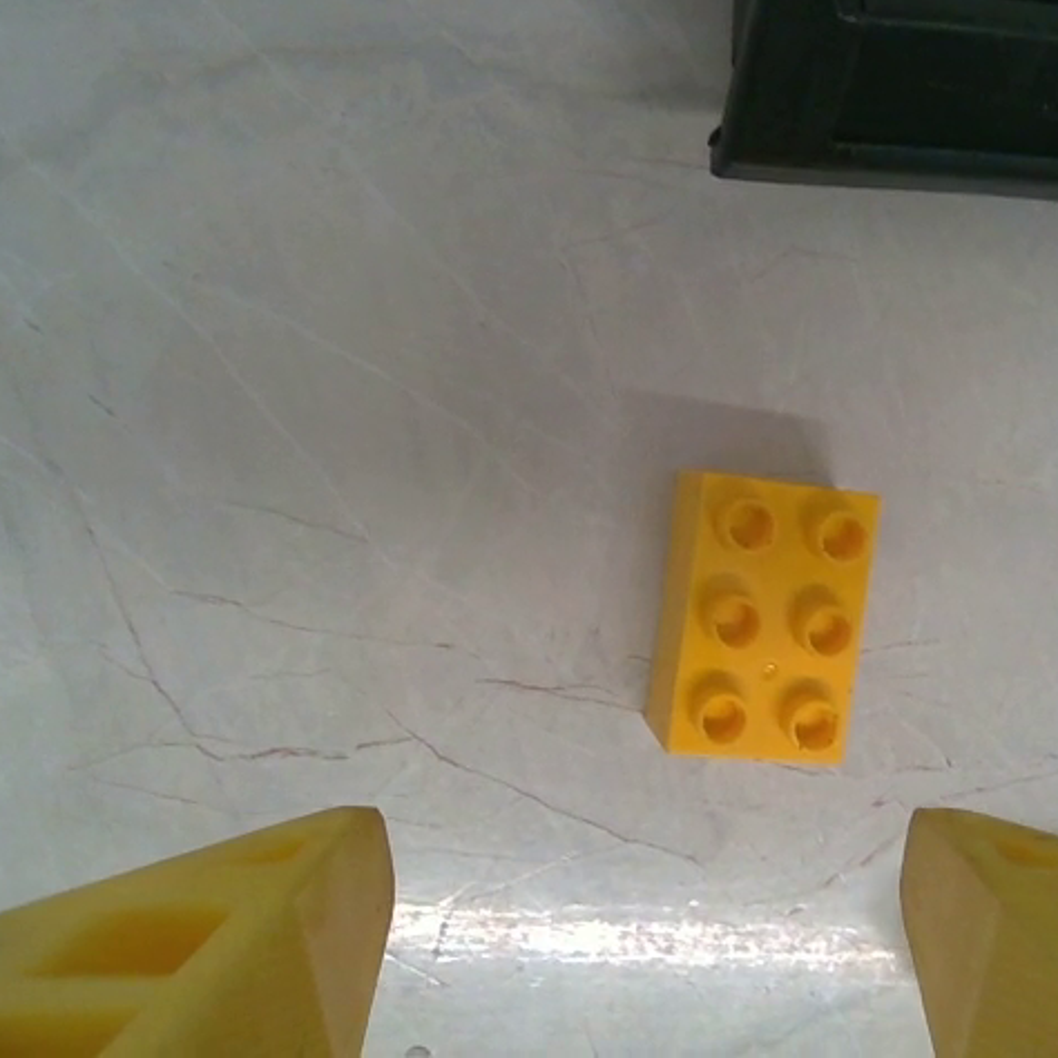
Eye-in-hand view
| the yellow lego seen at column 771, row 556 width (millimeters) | 33 |
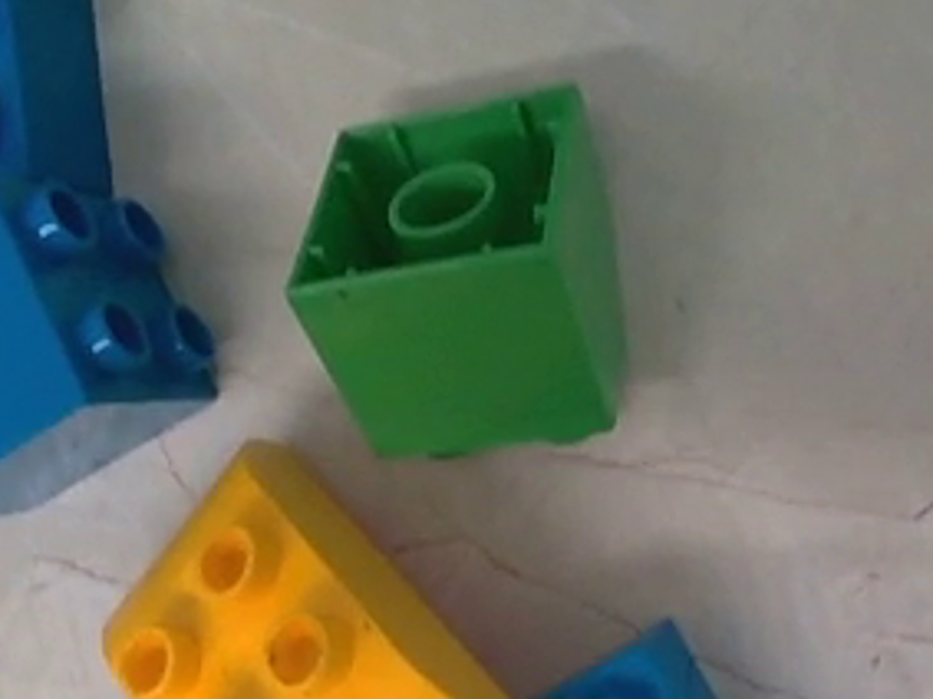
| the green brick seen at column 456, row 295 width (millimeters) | 39 |
